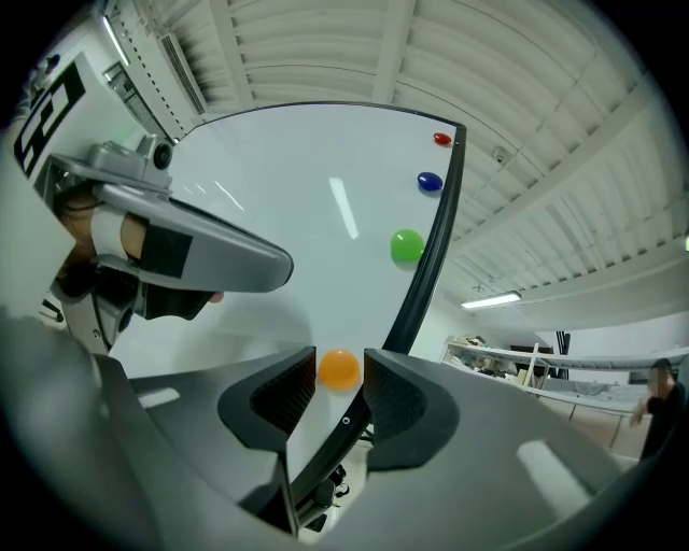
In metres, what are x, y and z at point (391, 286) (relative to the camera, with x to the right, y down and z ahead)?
(0.039, 0.013, 0.129)

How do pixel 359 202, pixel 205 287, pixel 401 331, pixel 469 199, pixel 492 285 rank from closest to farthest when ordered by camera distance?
pixel 205 287, pixel 401 331, pixel 359 202, pixel 469 199, pixel 492 285

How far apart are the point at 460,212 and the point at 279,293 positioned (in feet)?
6.996

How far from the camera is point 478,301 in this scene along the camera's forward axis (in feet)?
6.761

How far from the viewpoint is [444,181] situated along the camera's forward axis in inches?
6.55

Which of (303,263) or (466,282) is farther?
(466,282)

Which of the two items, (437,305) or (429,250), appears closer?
(429,250)

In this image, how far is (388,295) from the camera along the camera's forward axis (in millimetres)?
127

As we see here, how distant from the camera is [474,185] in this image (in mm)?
1226

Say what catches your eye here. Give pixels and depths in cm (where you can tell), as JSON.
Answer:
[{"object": "blue magnet", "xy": [431, 183], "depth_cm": 15.9}, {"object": "orange magnet", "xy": [339, 367]}, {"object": "green magnet", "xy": [406, 244], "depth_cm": 13.6}, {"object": "red magnet", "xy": [441, 140], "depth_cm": 19.5}]

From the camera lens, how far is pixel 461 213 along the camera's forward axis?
1587mm

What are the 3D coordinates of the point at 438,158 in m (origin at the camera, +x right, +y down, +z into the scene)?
(0.135, -0.158, 0.184)

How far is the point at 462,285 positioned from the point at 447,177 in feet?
9.726

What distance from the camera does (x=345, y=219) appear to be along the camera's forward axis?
144 mm

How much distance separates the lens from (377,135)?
0.188 meters

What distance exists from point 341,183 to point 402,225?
0.074 m

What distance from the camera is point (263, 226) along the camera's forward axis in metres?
0.146

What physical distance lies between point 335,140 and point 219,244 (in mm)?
211
